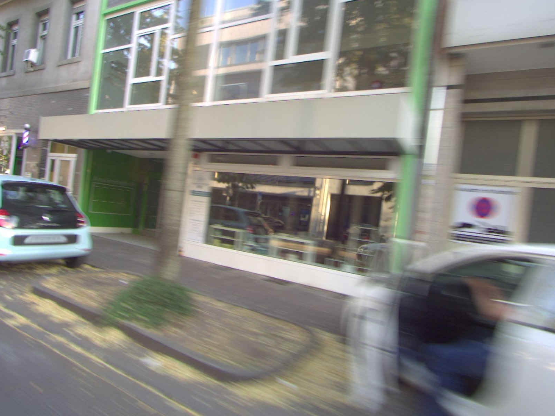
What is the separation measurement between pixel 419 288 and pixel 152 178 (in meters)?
10.5

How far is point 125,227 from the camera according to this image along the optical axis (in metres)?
11.9

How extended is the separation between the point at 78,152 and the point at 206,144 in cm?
626

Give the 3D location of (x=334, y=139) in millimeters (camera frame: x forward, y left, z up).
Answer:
(5378, -879, 1029)

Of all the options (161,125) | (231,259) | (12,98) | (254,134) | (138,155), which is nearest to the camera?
(254,134)

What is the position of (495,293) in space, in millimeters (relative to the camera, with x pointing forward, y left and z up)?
(2740, -1720, -649)

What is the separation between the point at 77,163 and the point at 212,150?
5.83 metres

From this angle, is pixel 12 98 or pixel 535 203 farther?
pixel 12 98

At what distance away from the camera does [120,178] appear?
11.5 meters

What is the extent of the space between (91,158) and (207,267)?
19.4ft

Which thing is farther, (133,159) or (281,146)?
(133,159)

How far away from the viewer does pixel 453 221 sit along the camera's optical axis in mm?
6614

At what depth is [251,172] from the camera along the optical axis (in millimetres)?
7683

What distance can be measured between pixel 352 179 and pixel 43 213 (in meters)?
5.36

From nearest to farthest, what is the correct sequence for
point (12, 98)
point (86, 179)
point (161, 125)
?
1. point (161, 125)
2. point (86, 179)
3. point (12, 98)

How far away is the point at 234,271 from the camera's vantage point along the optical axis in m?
7.50

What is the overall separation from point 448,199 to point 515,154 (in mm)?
1304

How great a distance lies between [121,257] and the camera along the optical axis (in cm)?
759

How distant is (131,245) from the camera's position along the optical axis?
924cm

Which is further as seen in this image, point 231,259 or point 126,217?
point 126,217

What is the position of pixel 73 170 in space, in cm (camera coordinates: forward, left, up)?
(1151, 696, 123)

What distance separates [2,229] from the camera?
4.92 meters

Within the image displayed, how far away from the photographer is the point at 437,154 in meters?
5.89
